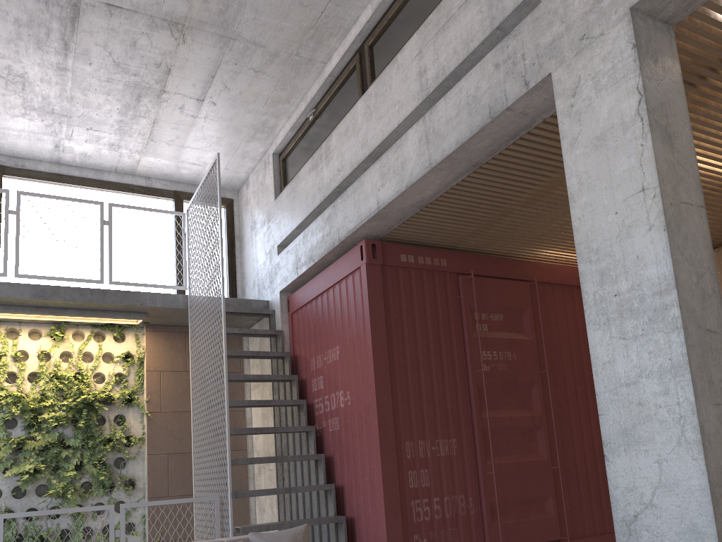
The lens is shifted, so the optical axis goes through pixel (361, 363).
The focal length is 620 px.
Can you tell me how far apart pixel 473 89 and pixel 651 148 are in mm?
1561

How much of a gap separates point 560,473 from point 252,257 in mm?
4651

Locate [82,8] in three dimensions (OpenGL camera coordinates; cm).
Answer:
(-234, 299, -521)

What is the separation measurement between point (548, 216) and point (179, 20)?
368 cm

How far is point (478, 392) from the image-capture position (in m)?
5.89

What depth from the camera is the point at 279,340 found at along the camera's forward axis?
717 centimetres

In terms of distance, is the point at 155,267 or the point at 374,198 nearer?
the point at 374,198

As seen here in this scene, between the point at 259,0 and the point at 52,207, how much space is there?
3.85 meters

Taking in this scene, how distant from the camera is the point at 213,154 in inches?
302

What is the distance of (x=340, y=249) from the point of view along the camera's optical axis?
5985 millimetres

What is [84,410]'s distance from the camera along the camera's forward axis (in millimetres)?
7060

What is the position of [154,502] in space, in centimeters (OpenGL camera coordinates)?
(-178, -118, -532)

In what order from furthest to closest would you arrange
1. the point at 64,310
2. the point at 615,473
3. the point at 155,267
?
1. the point at 155,267
2. the point at 64,310
3. the point at 615,473

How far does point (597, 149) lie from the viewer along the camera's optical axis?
3175mm

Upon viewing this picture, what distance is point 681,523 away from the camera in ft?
8.97

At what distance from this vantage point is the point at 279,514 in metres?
7.07

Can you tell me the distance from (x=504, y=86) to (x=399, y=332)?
7.78 ft

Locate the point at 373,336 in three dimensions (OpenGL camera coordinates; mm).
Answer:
(109, 241, -5467)

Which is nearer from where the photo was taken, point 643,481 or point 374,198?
point 643,481

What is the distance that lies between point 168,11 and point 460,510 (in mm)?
5048

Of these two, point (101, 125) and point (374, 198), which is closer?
point (374, 198)

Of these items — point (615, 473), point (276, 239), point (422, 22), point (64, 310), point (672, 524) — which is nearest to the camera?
point (672, 524)

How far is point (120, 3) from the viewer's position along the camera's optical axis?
5.19 metres
